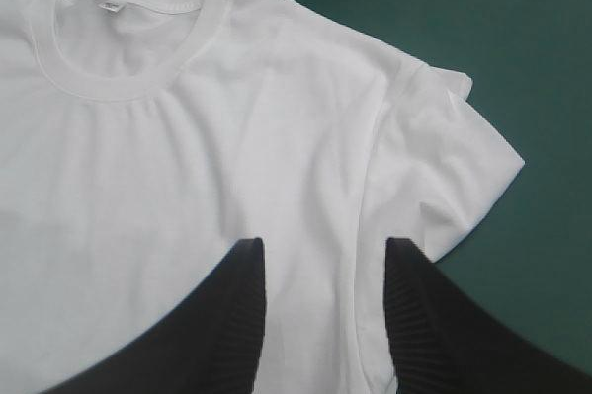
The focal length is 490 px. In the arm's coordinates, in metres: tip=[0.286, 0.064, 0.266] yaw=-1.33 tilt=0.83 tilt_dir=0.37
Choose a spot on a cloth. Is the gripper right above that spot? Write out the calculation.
Cloth: at (198, 157)
Where the gripper would land: (358, 337)
Offset right in the image ≈ -0.111 m
Offset up in the image ≈ 0.119 m
Image right, in the arm's axes = (cos(yaw), sin(yaw)) = (cos(-1.33), sin(-1.33)) = (0.238, -0.971)
Image up, in the arm's axes = (-sin(yaw), cos(yaw)) = (0.971, 0.238)
Move = offset right · image right + offset up · image up = -0.111 · (0.238, -0.971) + 0.119 · (0.971, 0.238) = (0.089, 0.136) m
Target = tip + move = (0.286, 0.064) + (0.089, 0.136) = (0.375, 0.200) m
Distance to move = √(0.089² + 0.136²) = 0.163 m
Lined up (within 0.02 m)? 0.163 ≥ 0.02, so no
